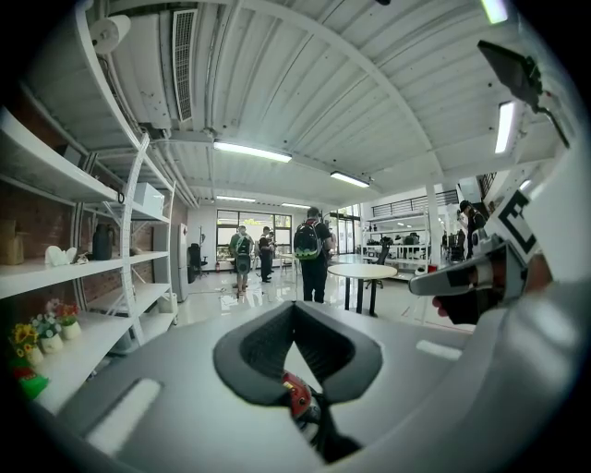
The camera is separated from the spot at pixel 176,273 by 2.1m.
The camera is separated from the spot at pixel 243,271 by 2.8m.
Along the camera's viewing axis, the spot at pixel 287,231 is 5.4m out.
A string stretched from the spot at pixel 379,285 to the spot at pixel 358,139 would measure 3.3m.
By my estimate, the spot at pixel 325,183 is 3.8m from the camera.
The Euclidean distance from the spot at pixel 367,127 to the spot at pixel 325,183 measures 2.2m.
